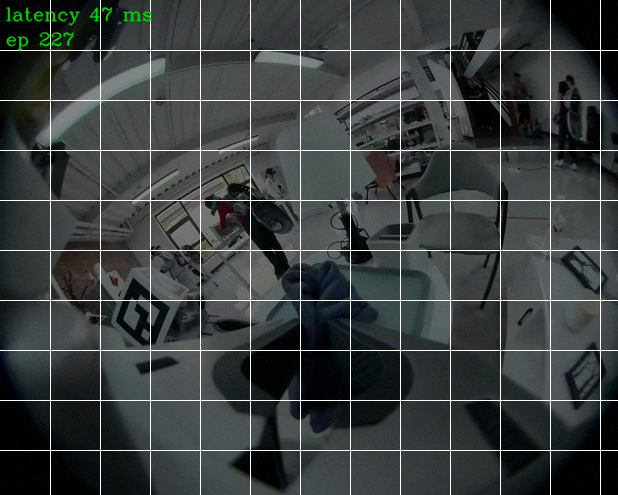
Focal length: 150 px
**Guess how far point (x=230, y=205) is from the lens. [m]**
1.42 metres.

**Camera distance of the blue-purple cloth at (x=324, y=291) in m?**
0.11 metres.

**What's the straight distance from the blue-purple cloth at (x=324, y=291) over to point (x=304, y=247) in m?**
2.23 metres.

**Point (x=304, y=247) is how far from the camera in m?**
2.34 metres.

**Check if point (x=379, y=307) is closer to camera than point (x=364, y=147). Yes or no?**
Yes.

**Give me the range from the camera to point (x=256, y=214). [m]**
1.42 metres.

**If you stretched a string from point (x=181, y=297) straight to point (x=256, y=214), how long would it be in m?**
1.42 metres.

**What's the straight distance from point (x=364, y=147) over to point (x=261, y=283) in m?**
3.35 metres.

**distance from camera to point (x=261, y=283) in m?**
2.04 metres.

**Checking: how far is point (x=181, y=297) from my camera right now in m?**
0.12 metres.

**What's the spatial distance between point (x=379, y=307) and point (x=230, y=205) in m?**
1.64 metres.

